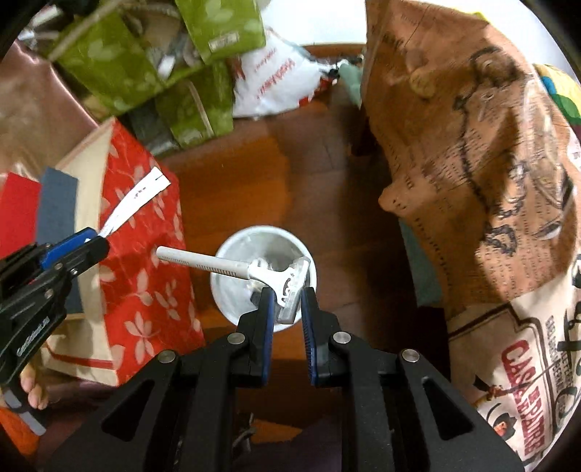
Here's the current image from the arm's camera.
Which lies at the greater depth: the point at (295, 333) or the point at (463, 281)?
the point at (295, 333)
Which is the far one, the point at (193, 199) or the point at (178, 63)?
the point at (193, 199)
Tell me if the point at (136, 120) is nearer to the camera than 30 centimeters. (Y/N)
N
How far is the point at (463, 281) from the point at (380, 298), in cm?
33.9 centimeters
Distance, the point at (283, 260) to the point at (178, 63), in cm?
51.8 centimeters
